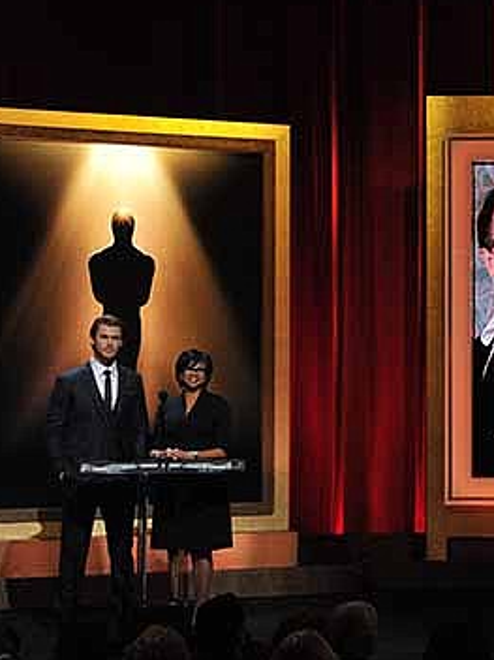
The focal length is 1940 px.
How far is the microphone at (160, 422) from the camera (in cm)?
876.6
